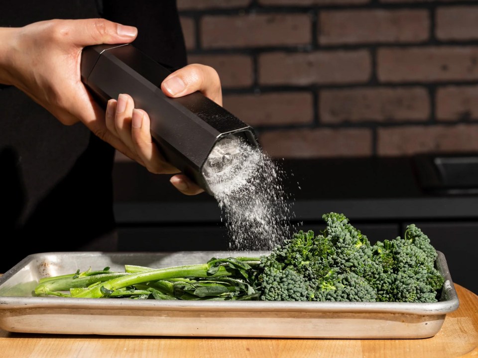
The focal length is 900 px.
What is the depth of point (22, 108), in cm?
98.1
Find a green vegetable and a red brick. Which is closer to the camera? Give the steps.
Green vegetable: pixel (280, 272), depth ≈ 72.8 cm
Red brick: pixel (317, 143), depth ≈ 138.9 cm
Compare the depths: 72.8 < 138.9
Answer: green vegetable
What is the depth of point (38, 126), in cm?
99.1
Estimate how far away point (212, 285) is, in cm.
76.1
